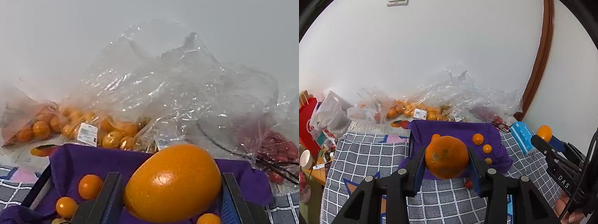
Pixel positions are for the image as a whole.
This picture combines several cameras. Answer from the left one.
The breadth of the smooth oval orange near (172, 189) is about 4.2 cm.
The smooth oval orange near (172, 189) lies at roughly 10.0 cm from the camera.
